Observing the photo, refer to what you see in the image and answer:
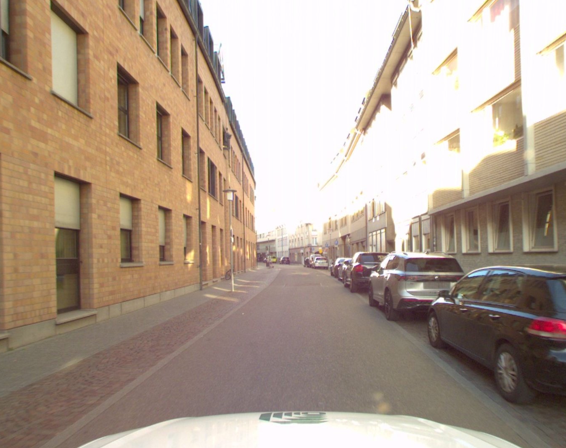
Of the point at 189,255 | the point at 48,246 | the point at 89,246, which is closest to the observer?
the point at 48,246

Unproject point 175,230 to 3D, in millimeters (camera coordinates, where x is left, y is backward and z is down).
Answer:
(4366, -16627, 291)

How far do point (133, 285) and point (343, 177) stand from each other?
3896cm

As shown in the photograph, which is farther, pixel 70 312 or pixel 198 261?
pixel 198 261

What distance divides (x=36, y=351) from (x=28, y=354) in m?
0.18

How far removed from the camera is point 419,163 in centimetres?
1866

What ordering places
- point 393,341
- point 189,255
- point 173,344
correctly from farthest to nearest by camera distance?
point 189,255
point 173,344
point 393,341

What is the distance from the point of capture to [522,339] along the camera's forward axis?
4002 mm

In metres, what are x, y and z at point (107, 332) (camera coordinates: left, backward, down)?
(3.88, -8.90, 2.40)

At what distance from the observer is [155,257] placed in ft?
47.0

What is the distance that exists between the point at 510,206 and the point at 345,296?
606 cm

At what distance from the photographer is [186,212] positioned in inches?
718

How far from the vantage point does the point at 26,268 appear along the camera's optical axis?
791 cm

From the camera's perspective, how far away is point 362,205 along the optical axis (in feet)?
121

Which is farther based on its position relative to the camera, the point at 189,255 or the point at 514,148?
the point at 189,255

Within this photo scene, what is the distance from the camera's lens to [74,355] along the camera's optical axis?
7.06 m

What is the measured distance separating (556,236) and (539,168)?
1.65m

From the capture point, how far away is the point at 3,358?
6697mm

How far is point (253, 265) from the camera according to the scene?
54461 millimetres

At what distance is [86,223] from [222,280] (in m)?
16.2

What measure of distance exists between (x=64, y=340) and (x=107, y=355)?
1901 millimetres

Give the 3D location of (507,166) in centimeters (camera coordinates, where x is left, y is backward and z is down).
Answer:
(-587, -1074, -145)

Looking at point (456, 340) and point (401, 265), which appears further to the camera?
point (401, 265)
